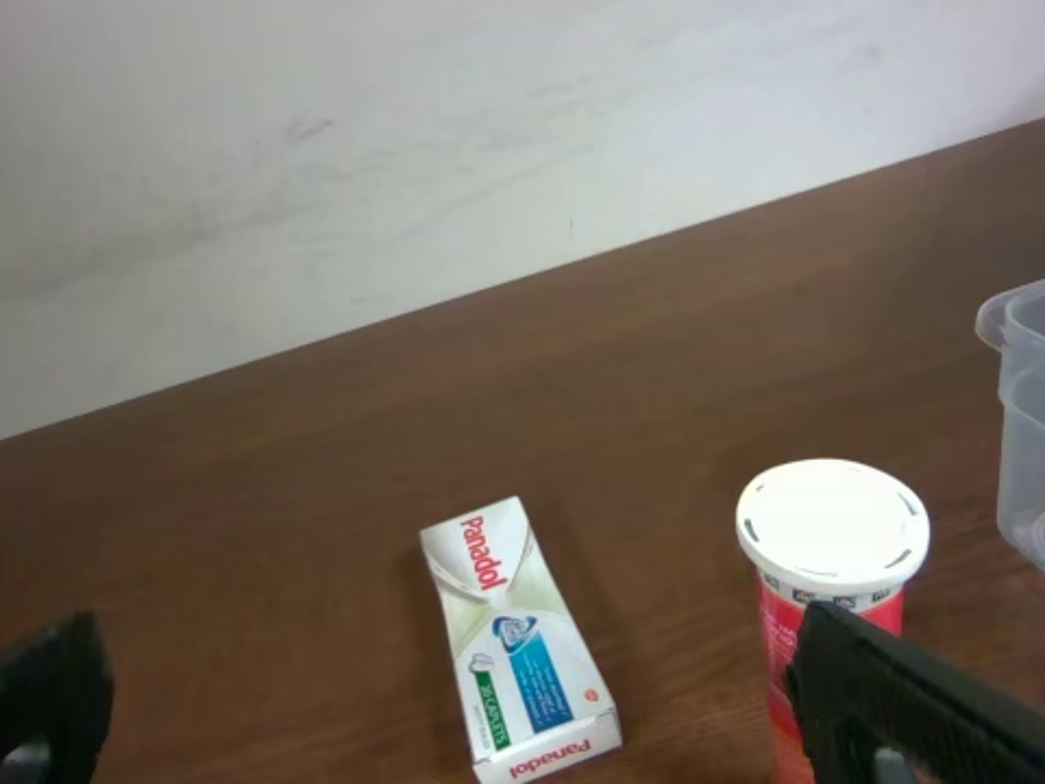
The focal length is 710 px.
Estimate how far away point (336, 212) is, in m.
0.584
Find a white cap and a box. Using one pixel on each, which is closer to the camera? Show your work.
White cap: at (830, 515), depth ≈ 14.5 cm
Box: at (534, 695), depth ≈ 24.9 cm
Compare the depths: 14.5 < 24.9
Closer to the camera: white cap
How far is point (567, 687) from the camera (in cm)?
24.8
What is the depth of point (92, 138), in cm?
53.8
